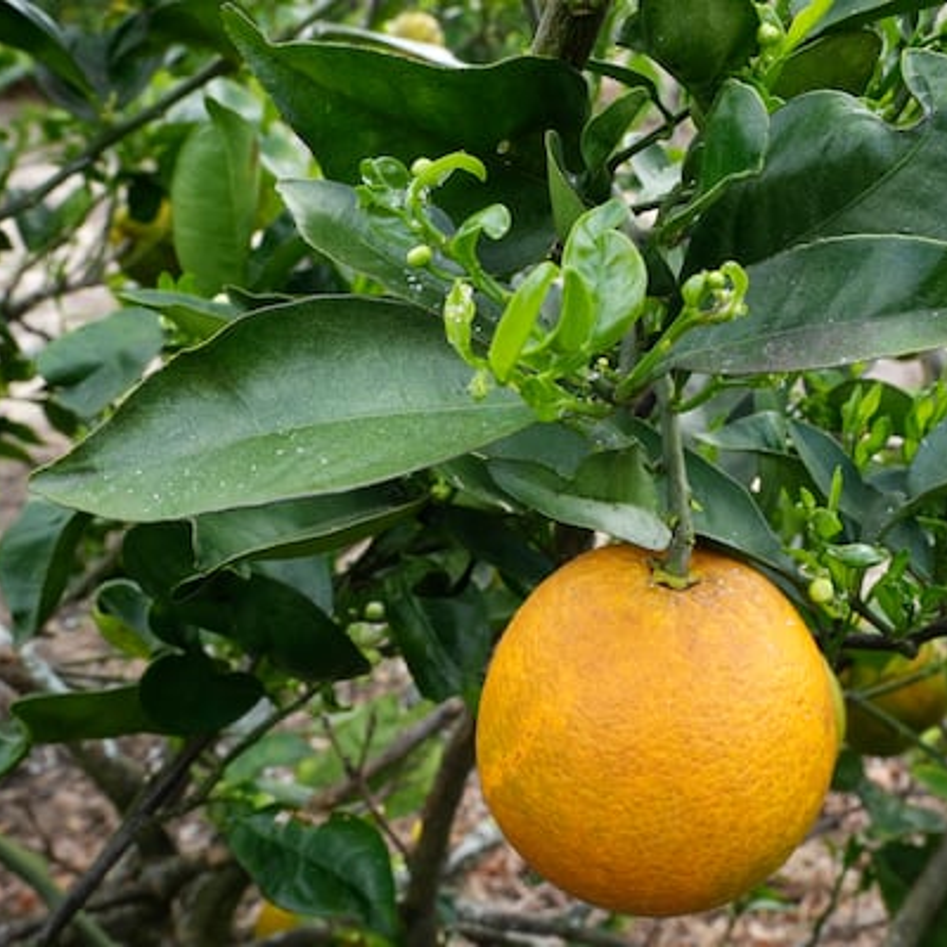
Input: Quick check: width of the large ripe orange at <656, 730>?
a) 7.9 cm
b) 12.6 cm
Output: a) 7.9 cm
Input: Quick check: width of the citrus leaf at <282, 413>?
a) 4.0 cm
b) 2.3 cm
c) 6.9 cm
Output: a) 4.0 cm
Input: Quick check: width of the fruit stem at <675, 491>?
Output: 0.5 cm
